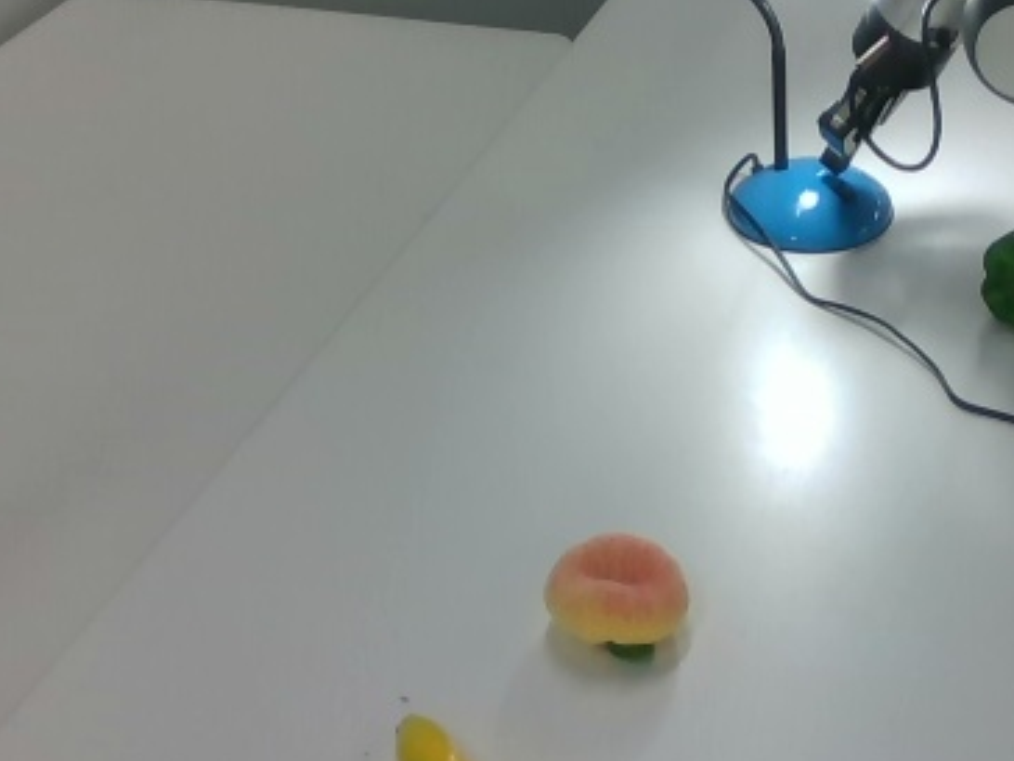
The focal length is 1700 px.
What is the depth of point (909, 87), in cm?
128.7
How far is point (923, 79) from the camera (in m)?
1.283
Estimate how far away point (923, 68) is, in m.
1.270
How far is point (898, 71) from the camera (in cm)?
127.3
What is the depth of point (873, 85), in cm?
129.1
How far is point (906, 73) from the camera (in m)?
1.274
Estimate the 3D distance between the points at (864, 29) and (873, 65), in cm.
2.7
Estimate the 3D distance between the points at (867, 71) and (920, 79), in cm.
4.0
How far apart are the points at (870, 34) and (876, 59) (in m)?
0.019
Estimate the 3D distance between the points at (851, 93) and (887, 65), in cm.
4.4
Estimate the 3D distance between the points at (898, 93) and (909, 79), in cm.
5.8
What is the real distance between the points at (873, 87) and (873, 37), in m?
0.041
